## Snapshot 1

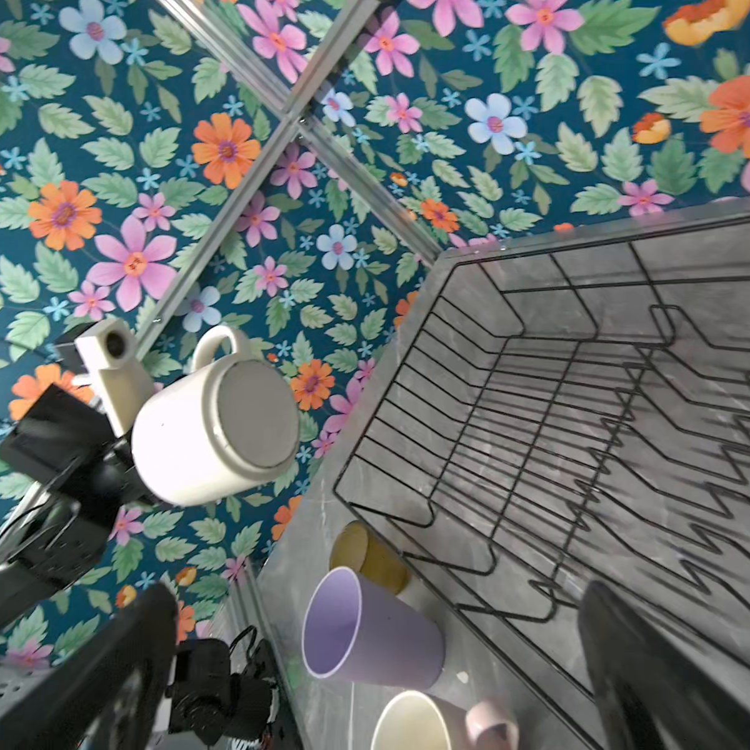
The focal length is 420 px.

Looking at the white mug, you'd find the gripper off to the right in this shot.
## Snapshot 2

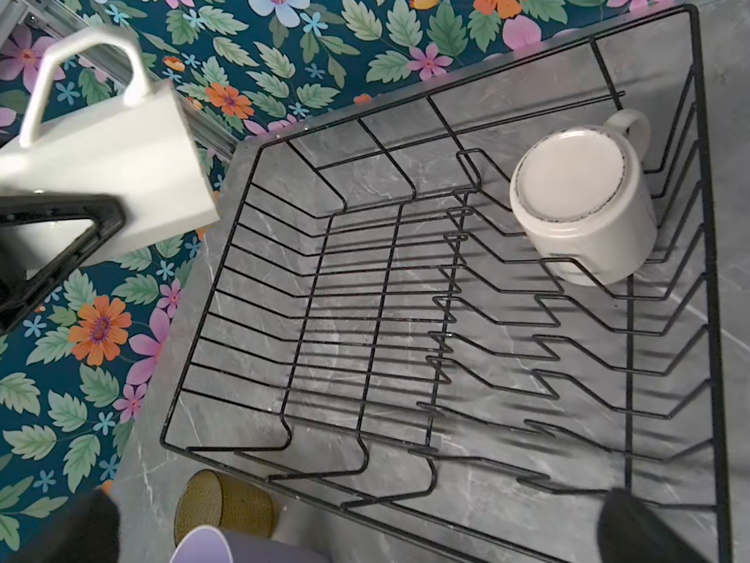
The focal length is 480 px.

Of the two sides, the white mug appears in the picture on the right.
